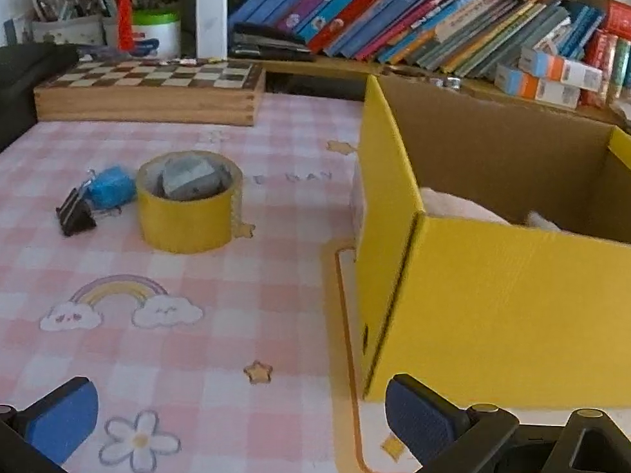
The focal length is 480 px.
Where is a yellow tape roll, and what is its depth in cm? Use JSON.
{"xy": [188, 206], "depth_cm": 32.7}
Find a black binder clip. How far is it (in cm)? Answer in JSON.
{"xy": [75, 212], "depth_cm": 36.2}
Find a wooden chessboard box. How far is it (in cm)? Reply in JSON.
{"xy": [149, 92], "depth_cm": 53.3}
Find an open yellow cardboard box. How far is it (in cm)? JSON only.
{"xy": [539, 298], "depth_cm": 18.6}
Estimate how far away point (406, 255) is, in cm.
18.7
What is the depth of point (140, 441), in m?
0.22
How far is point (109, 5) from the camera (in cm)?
76.7
